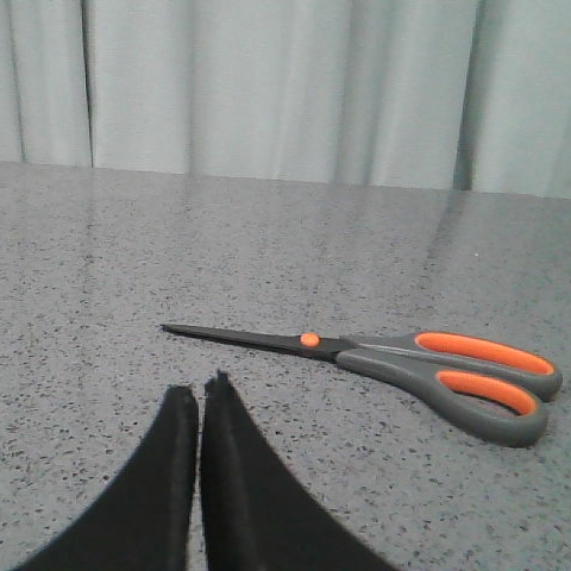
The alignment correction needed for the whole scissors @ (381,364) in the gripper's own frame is 9.2 cm right and 8.0 cm down.
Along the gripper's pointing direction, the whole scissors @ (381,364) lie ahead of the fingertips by 16.1 cm.
